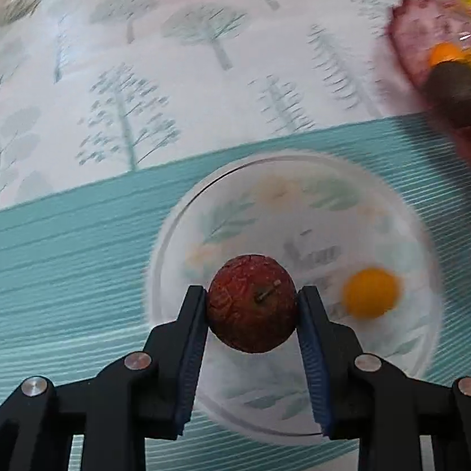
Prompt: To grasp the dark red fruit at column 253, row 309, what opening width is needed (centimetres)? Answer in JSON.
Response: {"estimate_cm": 2.8}

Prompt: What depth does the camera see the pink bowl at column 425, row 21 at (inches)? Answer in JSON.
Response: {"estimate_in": 11.2}

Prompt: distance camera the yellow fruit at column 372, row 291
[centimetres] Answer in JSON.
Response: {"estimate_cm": 19.2}

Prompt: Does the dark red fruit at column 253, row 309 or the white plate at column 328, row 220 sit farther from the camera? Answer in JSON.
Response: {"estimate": "white plate"}

